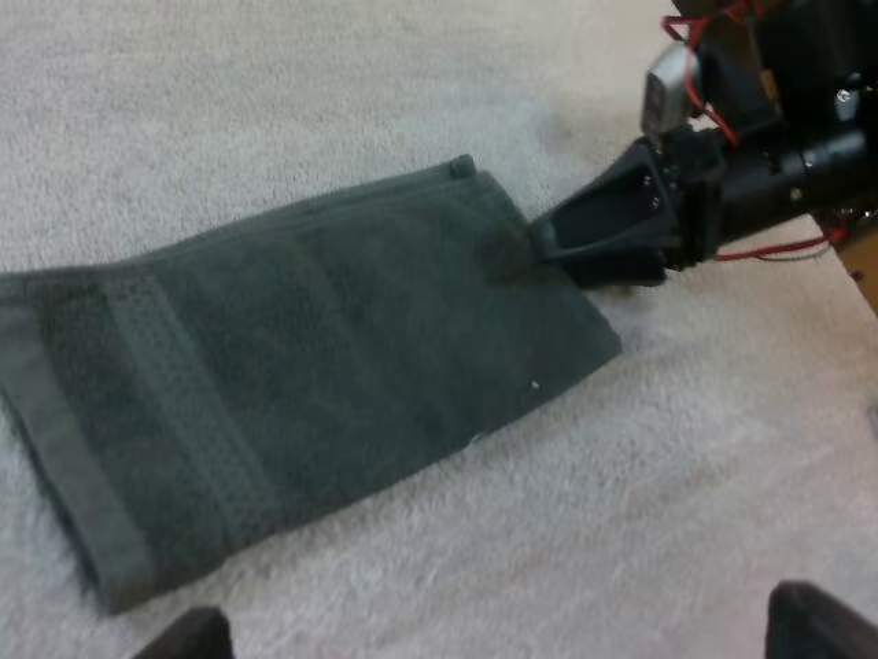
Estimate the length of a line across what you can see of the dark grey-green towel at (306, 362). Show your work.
True size ≈ 13.6 cm
Endpoints: (240, 222), (369, 493)
Apparent size = √((369 - 240)² + (493 - 222)²) = 300 px
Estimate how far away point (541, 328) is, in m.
0.437
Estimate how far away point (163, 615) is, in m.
0.297
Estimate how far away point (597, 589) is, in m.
0.387
